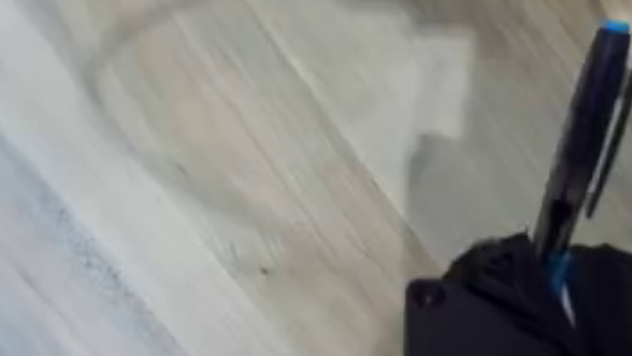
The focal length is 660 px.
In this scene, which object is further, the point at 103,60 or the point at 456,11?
the point at 103,60

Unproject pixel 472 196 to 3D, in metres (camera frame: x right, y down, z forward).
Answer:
(0.079, 0.009, 0.325)

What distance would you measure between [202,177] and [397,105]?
0.344 ft

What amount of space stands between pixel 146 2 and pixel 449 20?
145mm

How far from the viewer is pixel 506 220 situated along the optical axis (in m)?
0.324

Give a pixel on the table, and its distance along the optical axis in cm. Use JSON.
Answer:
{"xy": [92, 290], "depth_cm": 35.9}

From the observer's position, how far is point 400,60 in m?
0.318

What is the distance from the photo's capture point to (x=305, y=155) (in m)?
0.332

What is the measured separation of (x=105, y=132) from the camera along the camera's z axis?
34.4 cm

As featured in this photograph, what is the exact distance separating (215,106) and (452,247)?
5.45 inches

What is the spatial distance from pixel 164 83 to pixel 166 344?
138 millimetres

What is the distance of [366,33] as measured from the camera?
31.8cm

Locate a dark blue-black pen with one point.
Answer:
(584, 133)

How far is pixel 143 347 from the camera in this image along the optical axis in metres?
0.362

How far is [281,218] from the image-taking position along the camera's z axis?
0.339m

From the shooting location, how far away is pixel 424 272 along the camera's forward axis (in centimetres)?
33.4

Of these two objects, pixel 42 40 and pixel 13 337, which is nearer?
pixel 42 40

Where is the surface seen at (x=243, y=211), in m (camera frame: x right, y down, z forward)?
(-0.036, 0.017, 0.341)

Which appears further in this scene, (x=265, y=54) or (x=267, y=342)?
(x=267, y=342)
